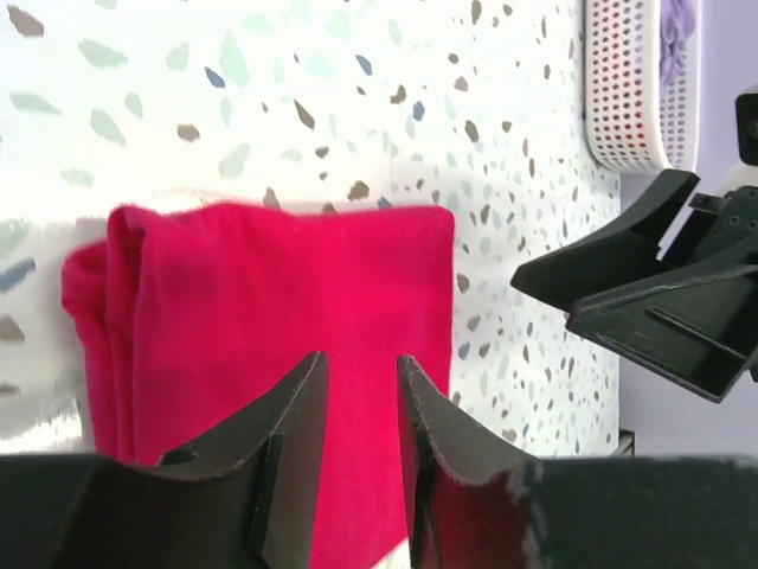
Report the depth value at the red cloth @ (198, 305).
Answer: 19.1 cm
If you want to line up with the red cloth, is it a left or a right move?
Answer: Left
